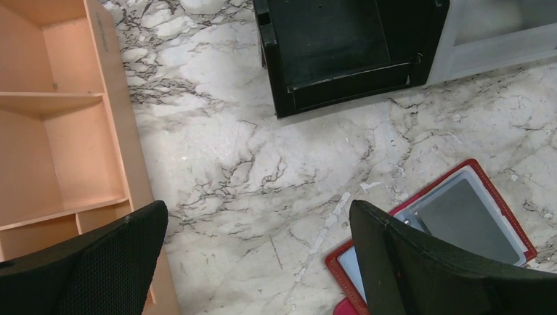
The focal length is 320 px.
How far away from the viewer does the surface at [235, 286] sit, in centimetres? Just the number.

27.1

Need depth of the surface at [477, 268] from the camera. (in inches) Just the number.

2.7

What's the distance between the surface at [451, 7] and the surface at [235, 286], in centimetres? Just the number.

26.3

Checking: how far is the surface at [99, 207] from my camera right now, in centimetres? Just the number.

22.3

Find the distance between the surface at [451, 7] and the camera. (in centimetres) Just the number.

20.2

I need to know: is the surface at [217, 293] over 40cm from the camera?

no

